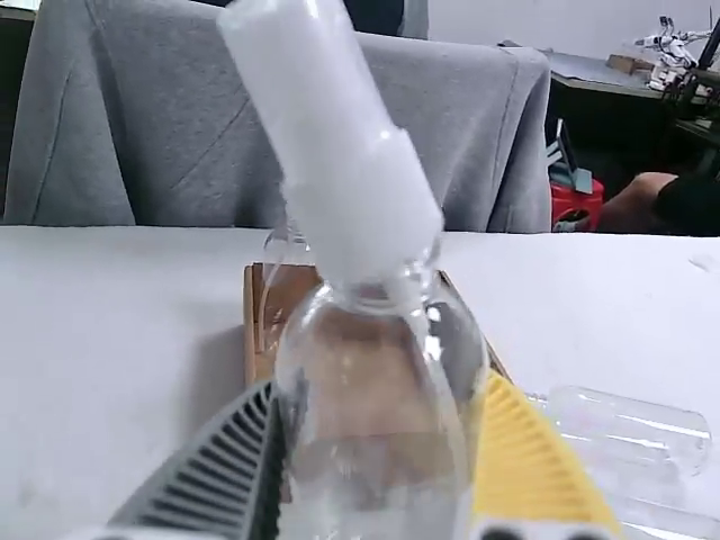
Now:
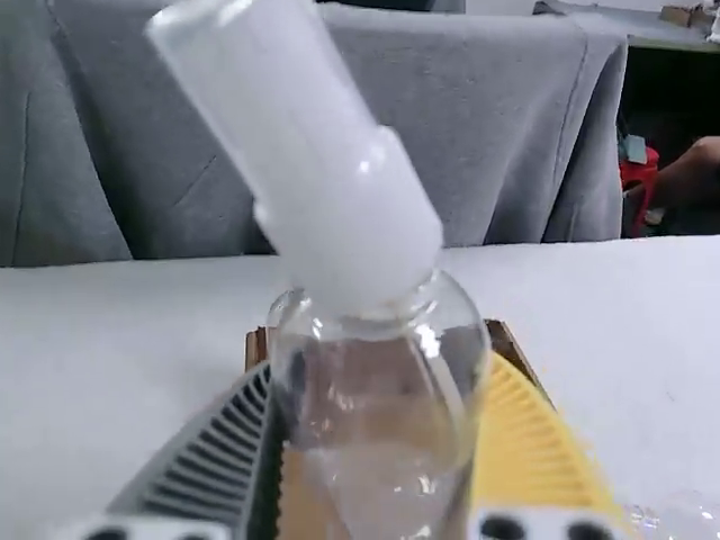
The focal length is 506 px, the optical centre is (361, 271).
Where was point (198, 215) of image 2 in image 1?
[196, 193]
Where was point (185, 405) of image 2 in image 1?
[187, 335]
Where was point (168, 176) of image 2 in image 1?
[174, 157]
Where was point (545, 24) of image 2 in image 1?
[486, 50]
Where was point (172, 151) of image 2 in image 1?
[179, 137]
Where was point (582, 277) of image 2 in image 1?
[515, 261]
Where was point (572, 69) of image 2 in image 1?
[505, 90]
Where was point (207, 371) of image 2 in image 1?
[204, 313]
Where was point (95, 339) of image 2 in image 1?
[108, 287]
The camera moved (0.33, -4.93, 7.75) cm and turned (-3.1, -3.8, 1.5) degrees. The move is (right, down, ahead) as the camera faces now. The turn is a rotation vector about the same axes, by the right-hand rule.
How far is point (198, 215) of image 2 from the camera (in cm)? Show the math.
Match in image 1: (196, 193)
Lens distortion: small
With the camera's turn undone = (196, 193) rotated by (3.1, 3.8, -1.5) degrees = (229, 170)
Parallax in y = 170 - 215 = -45 px
Pixels from centre = 170 - 271 = -101 px
Depth = (focal length · move down - pixels from centre · move ahead) / parallax = (506 · (-4.93) - (-101) · 7.75) / (-45) = (-2494.58 - (-782.75)) / (-45) = -1711.83 / (-45) = 38.0 cm
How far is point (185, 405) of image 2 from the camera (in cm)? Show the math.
Match in image 1: (187, 335)
Lens distortion: small
With the camera's turn undone = (187, 335) rotated by (3.1, 3.8, -1.5) degrees = (226, 310)
Parallax in y = 310 - 405 = -95 px
Pixels from centre = 310 - 271 = 39 px
Depth = (focal length · move down - pixels from centre · move ahead) / parallax = (506 · (-4.93) - 39 · 7.75) / (-95) = (-2494.58 - 302.25) / (-95) = -2796.83 / (-95) = 29.4 cm
